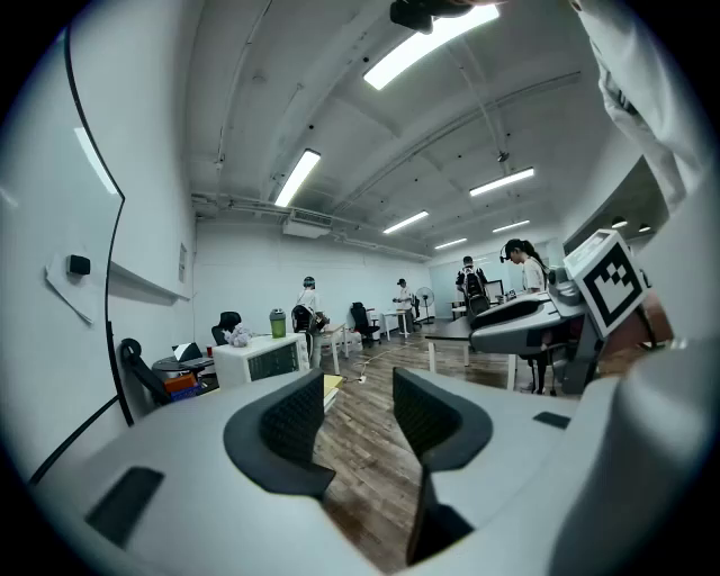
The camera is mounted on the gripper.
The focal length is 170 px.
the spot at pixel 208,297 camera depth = 2.54 m
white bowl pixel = can't see any white bowl
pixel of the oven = 260,360
